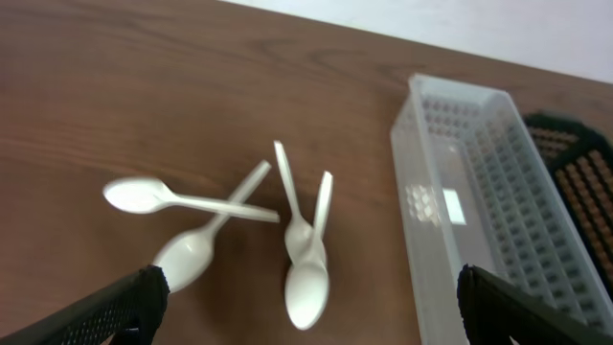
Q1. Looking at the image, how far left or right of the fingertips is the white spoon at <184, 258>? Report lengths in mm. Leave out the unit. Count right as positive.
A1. -108

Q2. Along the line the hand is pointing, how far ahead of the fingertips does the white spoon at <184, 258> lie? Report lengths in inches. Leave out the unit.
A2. 5.5

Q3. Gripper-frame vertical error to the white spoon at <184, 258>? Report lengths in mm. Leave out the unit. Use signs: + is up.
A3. -113

